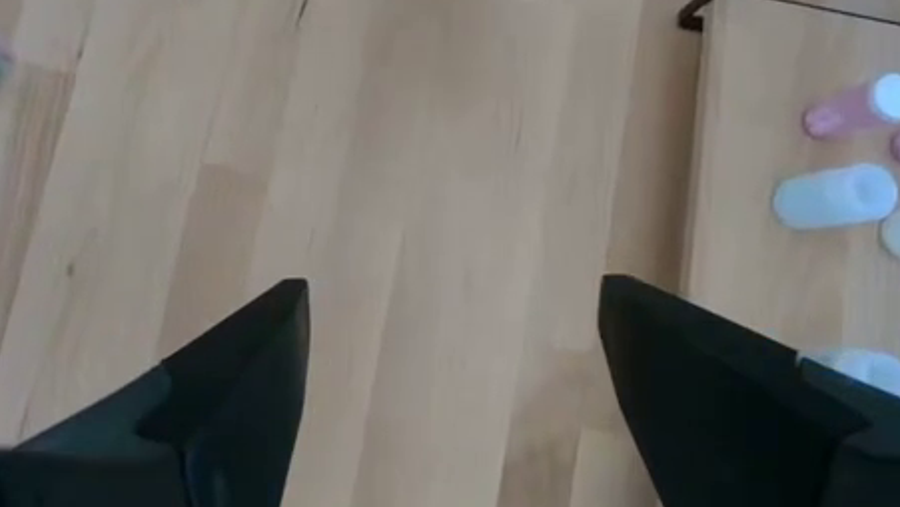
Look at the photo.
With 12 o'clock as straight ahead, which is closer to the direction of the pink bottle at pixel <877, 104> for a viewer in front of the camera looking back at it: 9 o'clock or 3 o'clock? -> 9 o'clock
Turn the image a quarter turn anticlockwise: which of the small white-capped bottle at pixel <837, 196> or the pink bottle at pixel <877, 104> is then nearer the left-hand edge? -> the pink bottle
